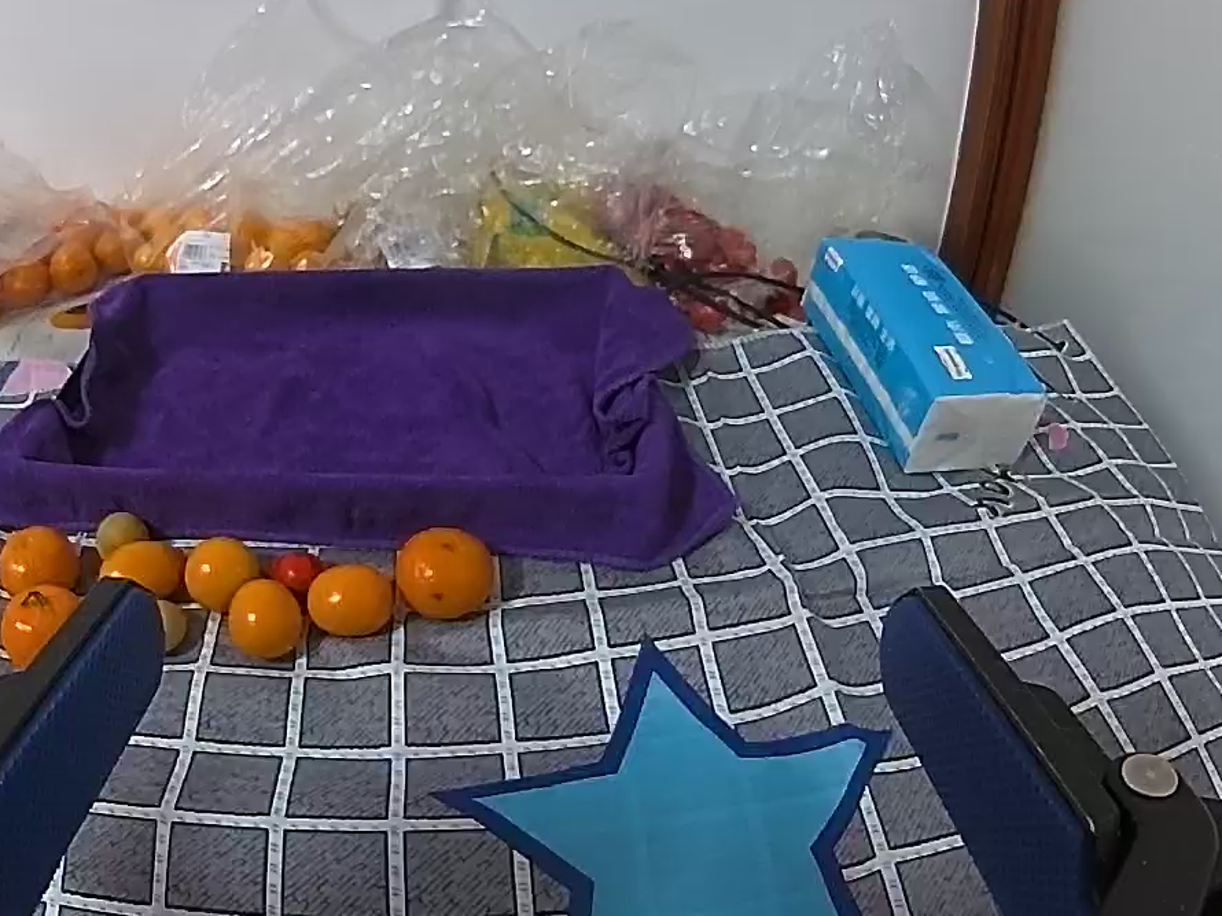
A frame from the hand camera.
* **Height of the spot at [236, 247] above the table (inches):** 1.1
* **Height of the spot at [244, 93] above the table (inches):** 5.0
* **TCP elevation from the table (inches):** 7.4
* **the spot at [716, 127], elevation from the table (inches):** 3.2
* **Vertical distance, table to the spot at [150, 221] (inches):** 1.4
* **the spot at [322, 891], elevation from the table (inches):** 0.0
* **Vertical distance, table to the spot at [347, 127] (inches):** 3.6
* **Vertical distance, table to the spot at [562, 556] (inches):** 0.0
